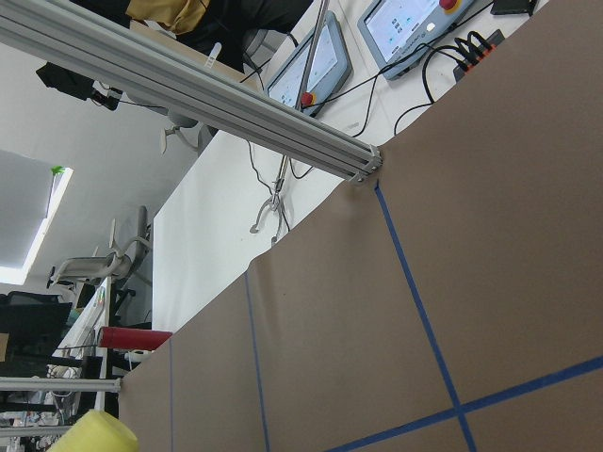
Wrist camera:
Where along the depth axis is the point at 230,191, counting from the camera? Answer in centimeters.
Roughly 135.0 centimeters
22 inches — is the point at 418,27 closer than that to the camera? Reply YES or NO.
NO
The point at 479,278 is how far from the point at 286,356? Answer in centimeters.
Roughly 39.6 centimeters
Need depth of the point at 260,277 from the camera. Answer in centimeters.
Roughly 91.1 centimeters
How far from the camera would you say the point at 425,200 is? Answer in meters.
Roughly 0.621 meters
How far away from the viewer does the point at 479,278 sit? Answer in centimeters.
Roughly 53.3 centimeters
